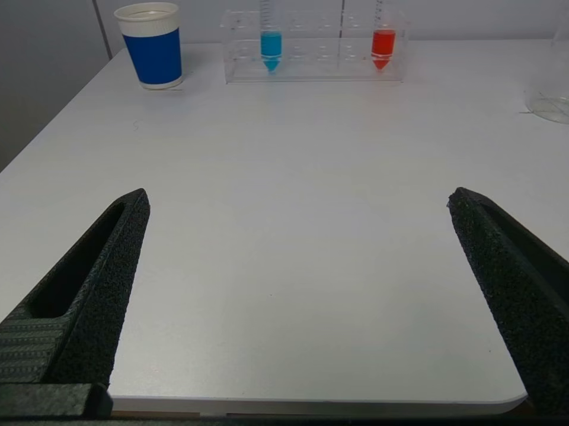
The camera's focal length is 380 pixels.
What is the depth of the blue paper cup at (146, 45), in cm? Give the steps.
Real span ≈ 6.4 cm
Edges: (127, 47), (179, 44)
Span in the image = √((179 − 127)² + (47 − 44)²) = 52 px
Depth = focal length × real span / span in the image = 380 × 6.4 / 52 = 46.8 cm
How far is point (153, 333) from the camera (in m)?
0.238
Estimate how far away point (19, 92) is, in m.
0.782
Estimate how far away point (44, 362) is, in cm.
6.4
